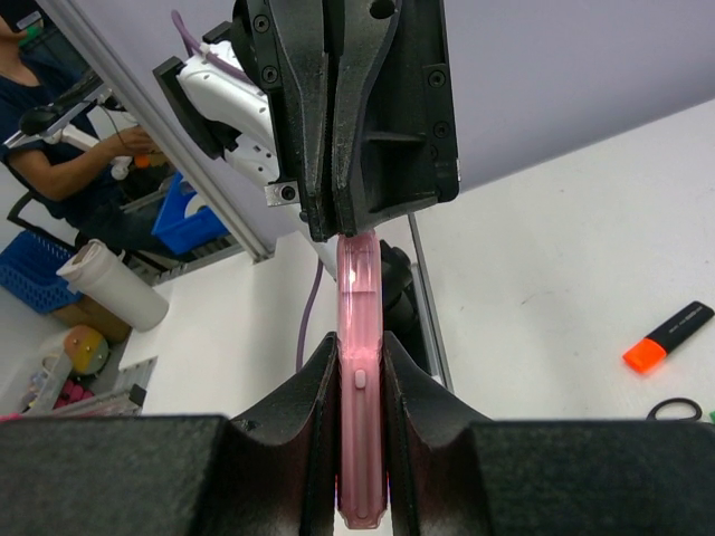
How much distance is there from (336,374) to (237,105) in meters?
0.325

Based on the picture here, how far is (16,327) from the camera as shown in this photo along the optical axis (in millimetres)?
2114

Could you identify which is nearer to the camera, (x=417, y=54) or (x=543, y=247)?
(x=417, y=54)

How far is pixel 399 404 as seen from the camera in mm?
86

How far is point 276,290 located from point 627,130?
0.667 metres

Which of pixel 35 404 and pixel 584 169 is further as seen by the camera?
pixel 35 404

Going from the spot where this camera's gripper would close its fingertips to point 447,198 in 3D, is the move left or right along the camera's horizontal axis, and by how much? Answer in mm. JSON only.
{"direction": "right", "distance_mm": 32}

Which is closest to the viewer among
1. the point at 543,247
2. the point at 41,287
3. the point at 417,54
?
the point at 417,54

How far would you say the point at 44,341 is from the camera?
2216 mm

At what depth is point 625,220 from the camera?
587 mm

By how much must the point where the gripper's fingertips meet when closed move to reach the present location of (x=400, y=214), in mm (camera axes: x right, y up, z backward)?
(14, 39, -8)

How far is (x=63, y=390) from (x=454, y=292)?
6.967ft

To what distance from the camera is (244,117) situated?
14.88 inches

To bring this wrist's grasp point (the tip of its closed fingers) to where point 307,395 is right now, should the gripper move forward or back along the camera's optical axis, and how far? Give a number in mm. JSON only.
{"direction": "back", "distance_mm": 61}

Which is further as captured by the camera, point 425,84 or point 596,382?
point 596,382

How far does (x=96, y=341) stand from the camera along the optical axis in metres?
2.204

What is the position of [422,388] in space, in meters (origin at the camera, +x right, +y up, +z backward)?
(0.012, -0.024, -0.093)

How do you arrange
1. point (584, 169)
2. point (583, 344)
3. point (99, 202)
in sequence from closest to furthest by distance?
point (583, 344)
point (584, 169)
point (99, 202)

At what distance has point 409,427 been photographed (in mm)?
73

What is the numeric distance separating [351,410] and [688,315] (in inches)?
19.37

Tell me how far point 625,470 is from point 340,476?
8.8cm

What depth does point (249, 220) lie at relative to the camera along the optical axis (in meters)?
0.823

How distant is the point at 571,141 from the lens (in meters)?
0.754

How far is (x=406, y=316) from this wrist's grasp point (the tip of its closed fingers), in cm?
44.0

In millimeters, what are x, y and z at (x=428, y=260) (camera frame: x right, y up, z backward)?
(97, 22, -688)

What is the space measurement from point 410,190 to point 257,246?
2.365ft

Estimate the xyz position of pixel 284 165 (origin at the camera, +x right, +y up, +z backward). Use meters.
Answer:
(-0.033, 0.044, -0.177)
